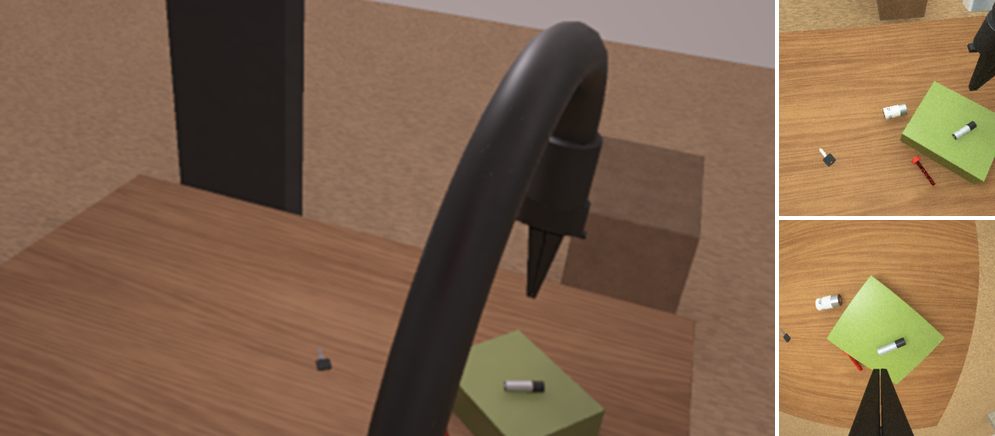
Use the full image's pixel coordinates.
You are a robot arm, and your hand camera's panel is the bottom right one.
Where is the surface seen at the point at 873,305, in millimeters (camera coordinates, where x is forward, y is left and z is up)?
(211, 22, 36)

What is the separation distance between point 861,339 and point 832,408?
0.331 m

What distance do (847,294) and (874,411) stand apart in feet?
0.770

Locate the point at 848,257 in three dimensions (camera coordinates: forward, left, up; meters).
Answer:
(0.229, 0.076, 0.140)

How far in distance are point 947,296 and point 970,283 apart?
0.069 meters

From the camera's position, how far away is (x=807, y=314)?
0.866ft

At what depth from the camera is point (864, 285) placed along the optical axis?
7.90 inches

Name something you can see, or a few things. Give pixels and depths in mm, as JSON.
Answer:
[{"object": "key", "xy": [785, 336], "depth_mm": 277}, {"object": "box", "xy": [882, 327], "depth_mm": 224}, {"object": "battery", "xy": [891, 346], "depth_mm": 221}, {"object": "bolt", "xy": [855, 362], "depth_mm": 290}]

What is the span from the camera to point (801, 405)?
376 millimetres

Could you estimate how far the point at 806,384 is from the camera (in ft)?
1.096

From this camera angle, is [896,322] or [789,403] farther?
[789,403]

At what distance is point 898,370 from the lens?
0.832 ft

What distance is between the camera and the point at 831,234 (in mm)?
209

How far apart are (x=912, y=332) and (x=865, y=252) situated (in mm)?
179

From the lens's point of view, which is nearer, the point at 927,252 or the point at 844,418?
the point at 927,252

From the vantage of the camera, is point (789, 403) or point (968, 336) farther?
point (789, 403)

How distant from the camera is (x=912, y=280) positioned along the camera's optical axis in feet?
0.812

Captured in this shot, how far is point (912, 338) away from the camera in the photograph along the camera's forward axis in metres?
0.232
